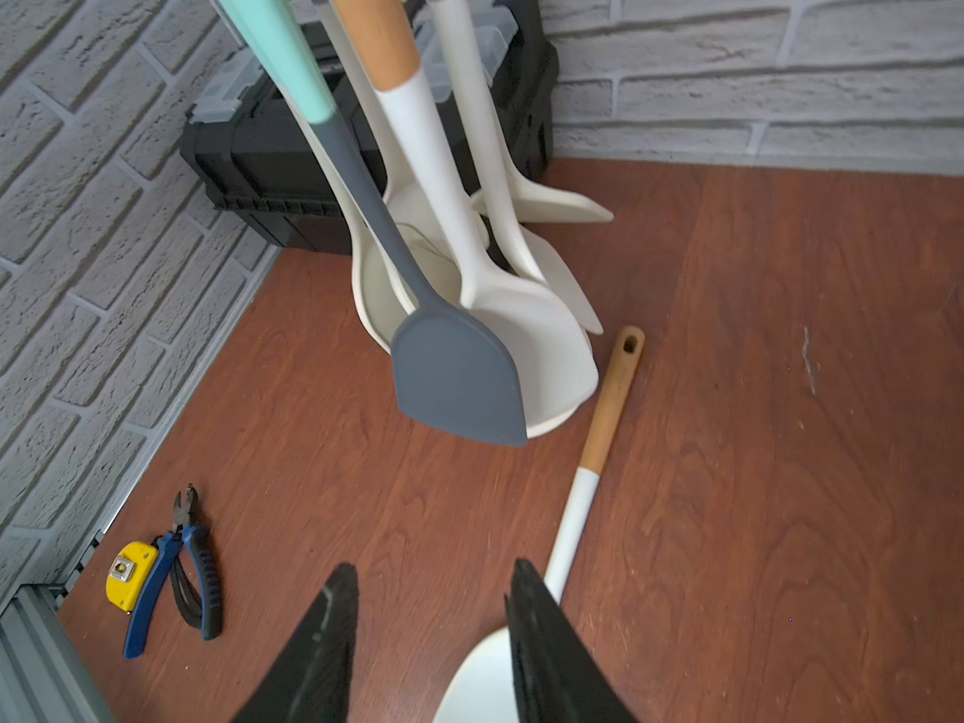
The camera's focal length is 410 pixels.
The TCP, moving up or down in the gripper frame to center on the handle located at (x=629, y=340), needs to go 0.062 m down.
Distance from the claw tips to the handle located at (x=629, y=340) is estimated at 0.322 m.
